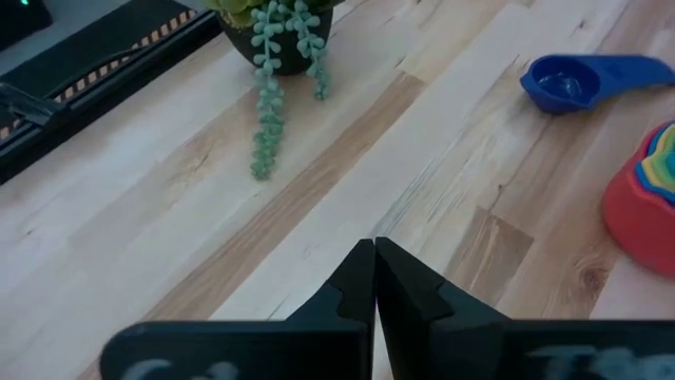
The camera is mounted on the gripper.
Q: Are the gripper fingertips closer than 6 inches to the dark blue cup?
A: no
